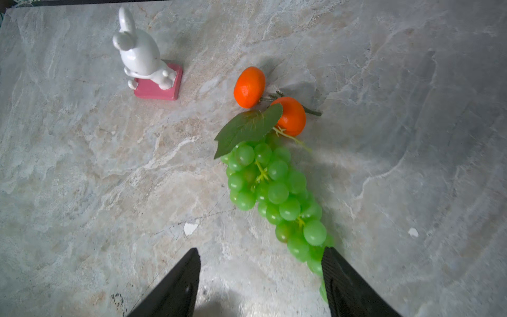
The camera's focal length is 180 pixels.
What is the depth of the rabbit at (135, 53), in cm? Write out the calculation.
Physical size ~ 3.9 cm
Opposite edges: (123, 63), (154, 41)
Apparent size = sqrt((154 - 123)**2 + (63 - 41)**2) = 38 px
Distance from the camera = focal length * physical size / apparent size = 180 * 3.9 / 38 = 18.5 cm
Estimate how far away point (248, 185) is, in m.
0.171
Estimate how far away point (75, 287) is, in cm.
25.7
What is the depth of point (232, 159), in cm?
17.5
